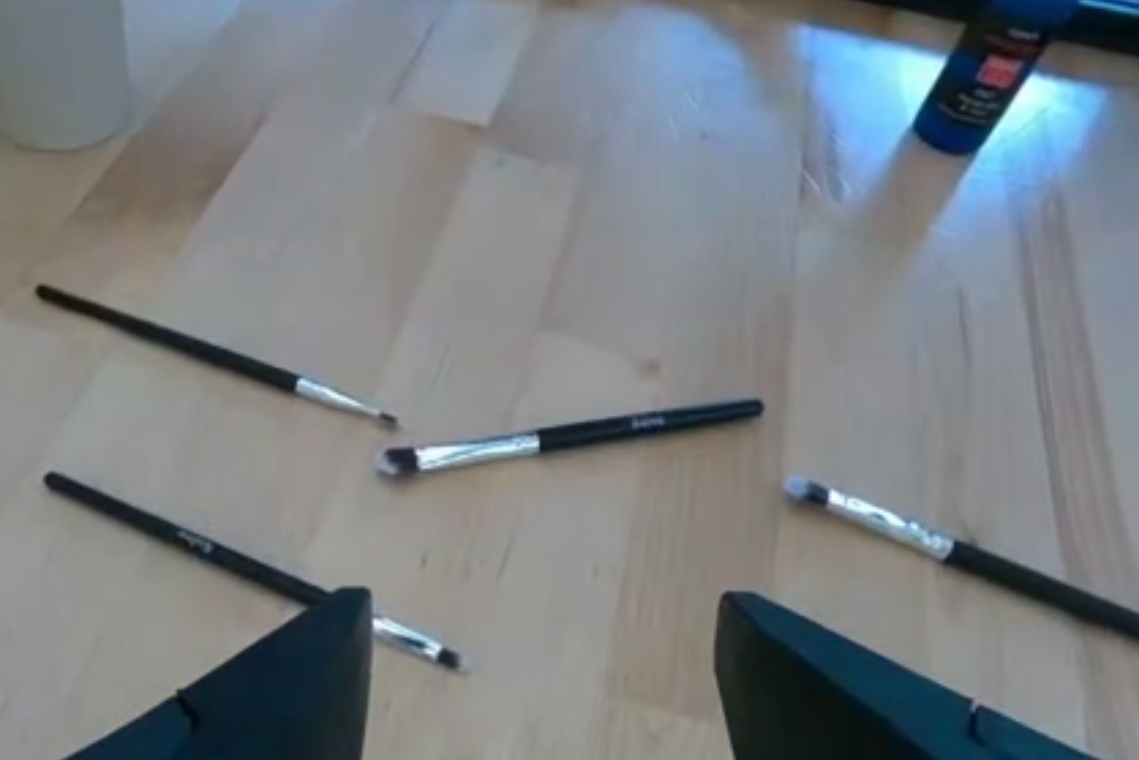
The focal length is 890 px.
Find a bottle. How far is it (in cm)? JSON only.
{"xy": [1001, 44], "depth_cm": 37.1}
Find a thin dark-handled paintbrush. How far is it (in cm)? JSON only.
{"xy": [279, 380], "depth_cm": 30.2}
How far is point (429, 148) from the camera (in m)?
0.383
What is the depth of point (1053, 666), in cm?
26.6
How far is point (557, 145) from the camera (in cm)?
39.1
